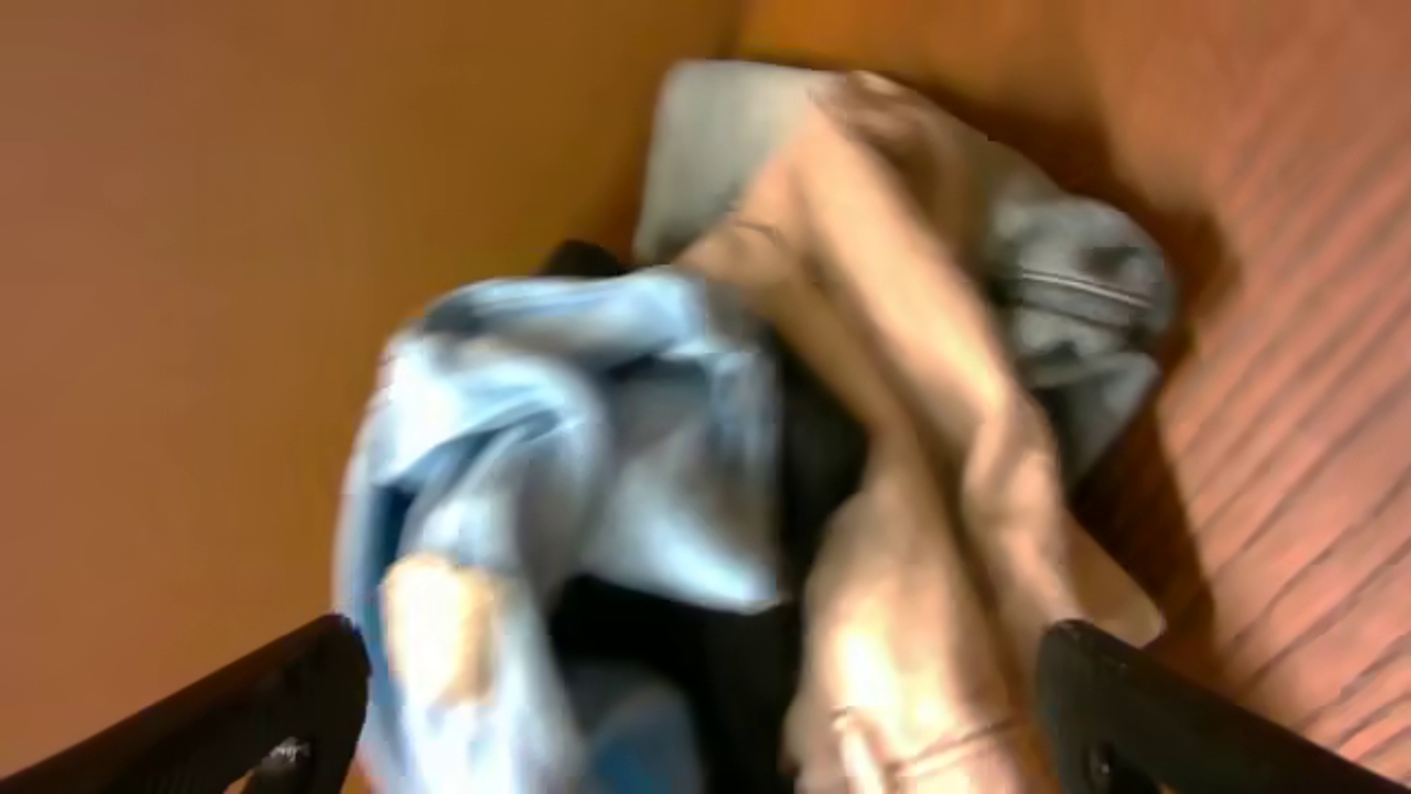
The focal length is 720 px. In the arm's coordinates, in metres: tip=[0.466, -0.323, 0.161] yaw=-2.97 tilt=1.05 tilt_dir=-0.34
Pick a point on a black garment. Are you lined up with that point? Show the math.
Black garment: pixel (728, 653)
Where the gripper would land if lowered straight down: (1211, 538)
Gap right in the picture ≈ -0.073 m
Gap up in the picture ≈ -0.032 m
Picture right, in the arm's axes = (cos(yaw), sin(yaw)) = (cos(-2.97), sin(-2.97)) = (-0.985, -0.171)
Picture up, in the arm's axes = (-sin(yaw), cos(yaw)) = (0.171, -0.985)
Move = gap right × picture right + gap up × picture up = -0.073 × (-0.985, -0.171) + (-0.032) × (0.171, -0.985) = (0.066, 0.044) m
Goal = tip + move = (0.466, -0.323) + (0.066, 0.044) = (0.532, -0.279) m
Distance to move = √(0.066² + 0.044²) = 0.079 m
Lined up (within 0.02 m)? 0.079 ≥ 0.02, so no
